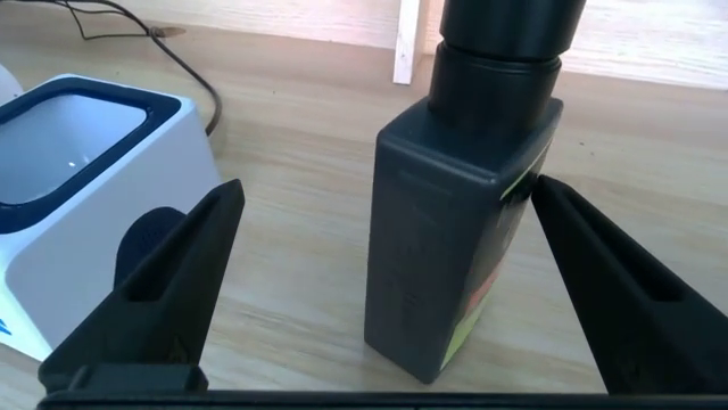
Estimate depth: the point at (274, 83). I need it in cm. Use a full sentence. The z-distance from the camera to the point at (274, 83) is 36.7 centimetres.
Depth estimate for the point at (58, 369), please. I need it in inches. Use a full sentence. The z-distance from the camera to the point at (58, 369) is 2.4 inches.
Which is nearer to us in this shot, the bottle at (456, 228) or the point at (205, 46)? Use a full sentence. In the comparison between the bottle at (456, 228) and the point at (205, 46), the closer to the camera is the bottle at (456, 228).
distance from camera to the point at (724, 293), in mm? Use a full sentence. In this image, the depth of the point at (724, 293) is roughly 201 millimetres.
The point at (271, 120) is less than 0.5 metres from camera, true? Yes
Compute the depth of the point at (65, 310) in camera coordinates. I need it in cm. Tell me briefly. The point at (65, 310) sits 14.4 centimetres from the camera.
